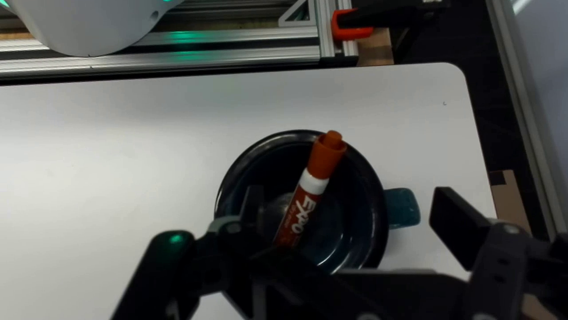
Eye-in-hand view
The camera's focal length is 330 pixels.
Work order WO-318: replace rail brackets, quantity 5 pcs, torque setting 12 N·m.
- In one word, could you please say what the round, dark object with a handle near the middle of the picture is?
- Mug
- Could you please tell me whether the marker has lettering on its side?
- Yes, the marker has lettering on its side.
- Please tell me the depth of the surface at x=520, y=54 as seen from the camera.
- The z-distance from the camera to the surface at x=520, y=54 is 1076 mm.
- what depth is the surface at x=190, y=116 at
- The distance between the lens and the surface at x=190, y=116 is 299 mm.
- Work out how far the surface at x=62, y=265 is from the camera's viewpoint.
- The surface at x=62, y=265 lies at roughly 266 mm from the camera.
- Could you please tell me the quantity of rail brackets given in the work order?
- The work order gives a quantity of 5 pcs.
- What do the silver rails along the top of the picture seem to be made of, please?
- They seem to be made of metal.
- camera to the sharpie at x=310, y=187 distance pls
- The distance from the camera to the sharpie at x=310, y=187 is 197 mm.
